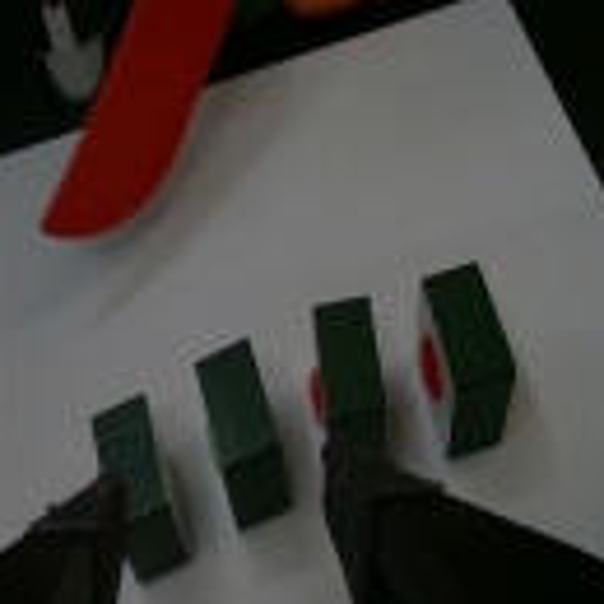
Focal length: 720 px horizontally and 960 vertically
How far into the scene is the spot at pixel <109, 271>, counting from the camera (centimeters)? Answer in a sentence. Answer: I'd say 29.7 cm.
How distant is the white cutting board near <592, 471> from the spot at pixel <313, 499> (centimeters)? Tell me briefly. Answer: Around 8.9 cm.
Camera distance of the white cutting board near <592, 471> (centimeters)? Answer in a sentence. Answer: It's 23.9 cm away.
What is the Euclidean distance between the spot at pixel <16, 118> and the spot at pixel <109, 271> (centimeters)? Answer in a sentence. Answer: It comes to 10.1 cm.
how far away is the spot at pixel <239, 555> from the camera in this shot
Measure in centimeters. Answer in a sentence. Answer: The camera is 23.5 cm from the spot at pixel <239, 555>.
